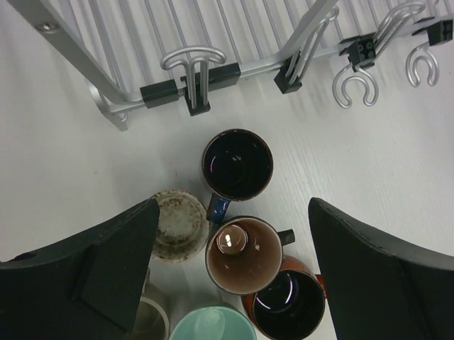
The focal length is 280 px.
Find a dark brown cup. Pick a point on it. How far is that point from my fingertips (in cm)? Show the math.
Where the fingertips would meet: at (232, 206), depth ≈ 14.9 cm
Dark brown cup: at (245, 254), depth ≈ 30.1 cm
Forward = object depth − fingertip depth = 30.1 − 14.9 = 15.2 cm
Right of the fingertips ≈ 1.5 cm
Down from the fingertips ≈ 7.2 cm
Distance = √(forward² + right² + down²) = √(15.2² + 1.5² + 7.2²) = 16.9 cm
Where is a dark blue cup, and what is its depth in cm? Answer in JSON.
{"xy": [237, 159], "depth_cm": 30.7}
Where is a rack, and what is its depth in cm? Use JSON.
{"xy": [149, 53], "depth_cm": 31.1}
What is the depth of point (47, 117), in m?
0.29
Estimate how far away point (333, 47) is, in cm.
27.2
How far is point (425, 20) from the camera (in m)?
0.28
